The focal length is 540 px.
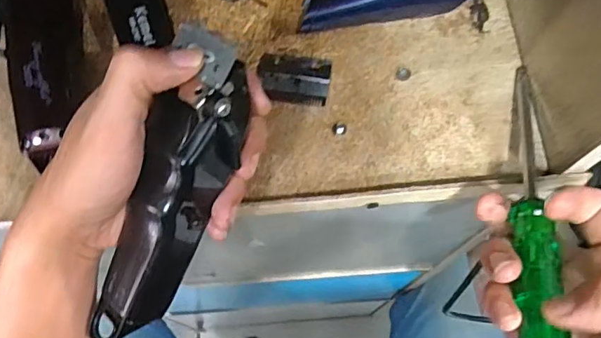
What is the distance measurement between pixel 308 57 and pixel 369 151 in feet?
0.252

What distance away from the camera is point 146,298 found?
0.959 ft

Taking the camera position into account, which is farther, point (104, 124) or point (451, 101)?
point (451, 101)

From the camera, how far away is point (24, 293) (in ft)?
0.913

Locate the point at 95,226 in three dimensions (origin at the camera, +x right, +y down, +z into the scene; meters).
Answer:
(-0.106, 0.030, 0.276)

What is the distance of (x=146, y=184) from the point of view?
0.902 feet

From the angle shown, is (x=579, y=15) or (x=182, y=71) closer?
(x=182, y=71)

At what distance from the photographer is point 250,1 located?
0.377 metres

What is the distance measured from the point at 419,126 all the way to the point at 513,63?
0.076m

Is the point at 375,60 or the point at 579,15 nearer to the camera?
the point at 579,15

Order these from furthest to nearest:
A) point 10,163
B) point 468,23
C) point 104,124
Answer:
1. point 468,23
2. point 10,163
3. point 104,124

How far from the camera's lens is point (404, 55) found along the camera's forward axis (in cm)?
36.0

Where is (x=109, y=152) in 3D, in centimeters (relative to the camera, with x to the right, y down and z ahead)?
(-8.8, -0.8, 24.4)

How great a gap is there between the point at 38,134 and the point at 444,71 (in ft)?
0.825

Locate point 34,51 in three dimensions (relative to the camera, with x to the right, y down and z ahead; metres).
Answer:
(-0.156, -0.069, 0.312)

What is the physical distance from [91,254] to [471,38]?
272mm

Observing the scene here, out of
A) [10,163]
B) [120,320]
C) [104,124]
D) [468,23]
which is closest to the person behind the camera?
[104,124]

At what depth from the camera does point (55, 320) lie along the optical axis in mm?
290

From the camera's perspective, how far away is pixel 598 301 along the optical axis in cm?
22.9

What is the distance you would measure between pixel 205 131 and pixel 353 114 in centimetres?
11.8

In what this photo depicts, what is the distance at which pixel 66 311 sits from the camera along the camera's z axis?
0.293 metres

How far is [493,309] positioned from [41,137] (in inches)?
10.21

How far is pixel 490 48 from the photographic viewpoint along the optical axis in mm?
361
